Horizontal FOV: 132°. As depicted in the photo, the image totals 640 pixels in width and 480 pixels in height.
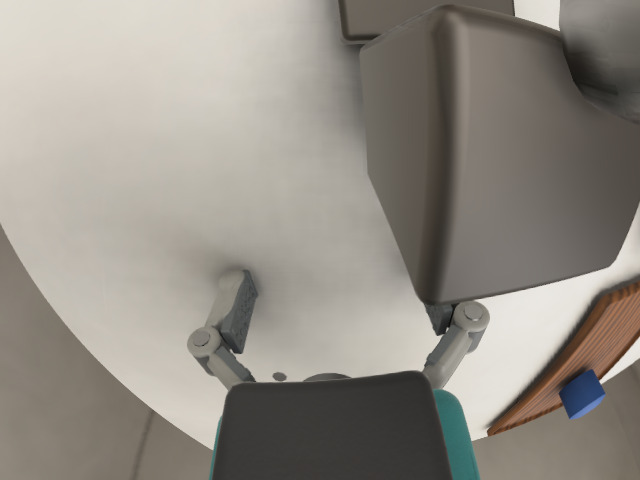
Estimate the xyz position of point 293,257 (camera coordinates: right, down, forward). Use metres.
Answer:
(-0.011, 0.007, 0.114)

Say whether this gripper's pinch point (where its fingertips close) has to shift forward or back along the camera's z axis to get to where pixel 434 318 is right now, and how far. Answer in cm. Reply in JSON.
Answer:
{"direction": "back", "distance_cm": 2.8}

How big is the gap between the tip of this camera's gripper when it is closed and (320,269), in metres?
0.006

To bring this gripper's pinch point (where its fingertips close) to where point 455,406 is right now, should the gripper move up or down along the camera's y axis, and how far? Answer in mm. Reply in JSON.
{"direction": "down", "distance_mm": 21}

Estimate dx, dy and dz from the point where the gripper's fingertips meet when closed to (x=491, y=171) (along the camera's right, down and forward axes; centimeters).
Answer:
(1.1, -2.1, -9.6)

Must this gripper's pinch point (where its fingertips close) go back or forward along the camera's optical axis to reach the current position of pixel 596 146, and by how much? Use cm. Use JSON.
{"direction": "back", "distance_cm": 9.9}

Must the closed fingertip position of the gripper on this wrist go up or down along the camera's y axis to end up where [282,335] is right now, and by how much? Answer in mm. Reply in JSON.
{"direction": "down", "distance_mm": 37}

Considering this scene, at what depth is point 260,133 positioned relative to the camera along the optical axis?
0.281 ft

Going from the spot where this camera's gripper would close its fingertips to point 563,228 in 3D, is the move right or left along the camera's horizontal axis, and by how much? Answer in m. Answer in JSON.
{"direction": "right", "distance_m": 0.026}

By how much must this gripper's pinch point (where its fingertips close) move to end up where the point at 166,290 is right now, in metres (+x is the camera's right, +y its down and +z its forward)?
(-0.084, 0.012, 0.007)

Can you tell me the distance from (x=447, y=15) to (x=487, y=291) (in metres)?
0.03

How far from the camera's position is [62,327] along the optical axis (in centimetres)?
92.9

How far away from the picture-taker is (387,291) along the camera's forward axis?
126 millimetres

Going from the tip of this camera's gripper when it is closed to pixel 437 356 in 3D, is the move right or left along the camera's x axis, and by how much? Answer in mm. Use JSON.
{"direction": "right", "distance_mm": 28}

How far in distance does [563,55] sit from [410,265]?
32 mm

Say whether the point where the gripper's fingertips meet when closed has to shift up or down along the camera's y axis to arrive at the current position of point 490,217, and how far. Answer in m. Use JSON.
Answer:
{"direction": "up", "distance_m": 0.017}

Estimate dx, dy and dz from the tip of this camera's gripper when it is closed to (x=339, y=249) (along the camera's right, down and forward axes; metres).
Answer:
(0.002, -0.010, -0.007)

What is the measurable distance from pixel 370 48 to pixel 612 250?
0.06 metres

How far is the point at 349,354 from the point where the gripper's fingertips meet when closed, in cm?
6.6

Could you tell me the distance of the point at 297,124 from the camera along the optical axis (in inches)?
3.31
